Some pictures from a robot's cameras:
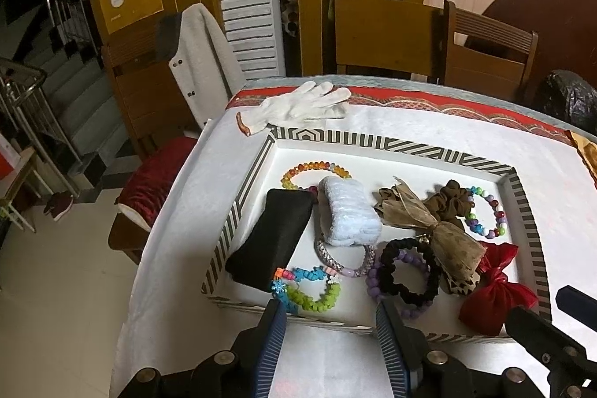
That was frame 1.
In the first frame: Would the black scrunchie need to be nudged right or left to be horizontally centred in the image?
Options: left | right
left

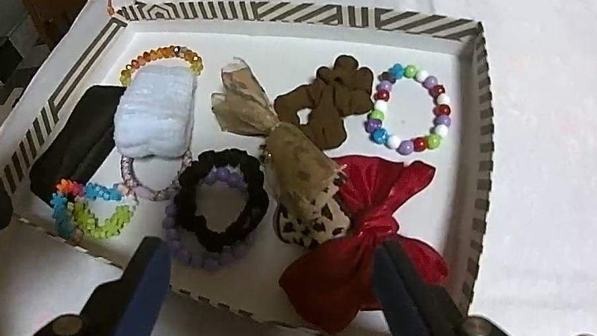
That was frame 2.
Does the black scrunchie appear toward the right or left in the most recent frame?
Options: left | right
left

